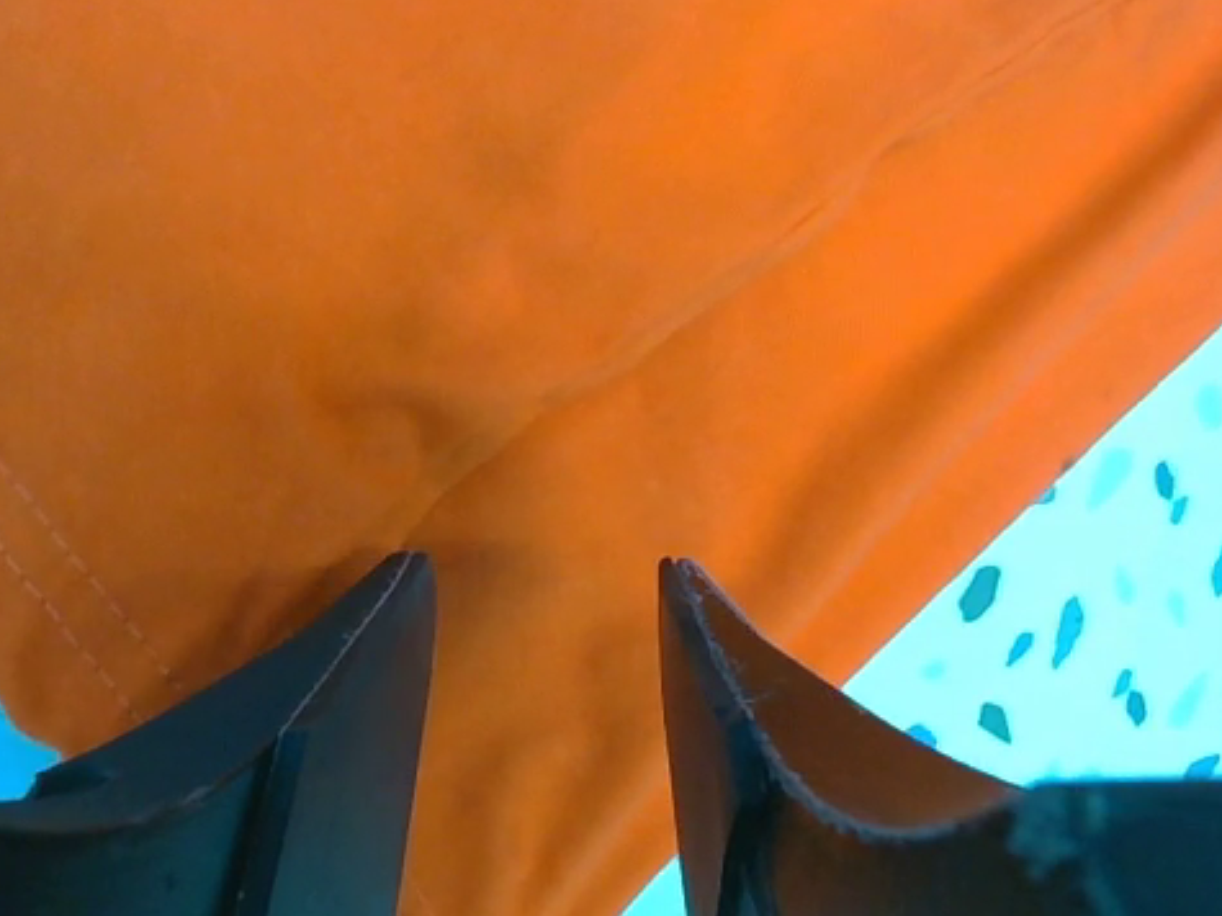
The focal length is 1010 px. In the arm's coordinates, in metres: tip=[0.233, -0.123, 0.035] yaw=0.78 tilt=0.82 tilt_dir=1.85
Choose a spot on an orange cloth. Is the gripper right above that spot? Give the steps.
Orange cloth: at (556, 189)
Spot straight below the gripper: (475, 532)
Offset right in the image ≈ 0.012 m
Offset up in the image ≈ 0.057 m
Image right, in the arm's axes = (cos(yaw), sin(yaw)) = (cos(0.78), sin(0.78)) = (0.711, 0.703)
Image up, in the arm's axes = (-sin(yaw), cos(yaw)) = (-0.703, 0.711)
Move = offset right * image right + offset up * image up = 0.012 * (0.711, 0.703) + 0.057 * (-0.703, 0.711) = (-0.032, 0.049) m
Target = tip + move = (0.233, -0.123) + (-0.032, 0.049) = (0.201, -0.074) m
Distance to move = sqrt((-0.032)^2 + 0.049^2) = 0.059 m
Lined up (within 0.02 m)? 0.059 >= 0.02, so no
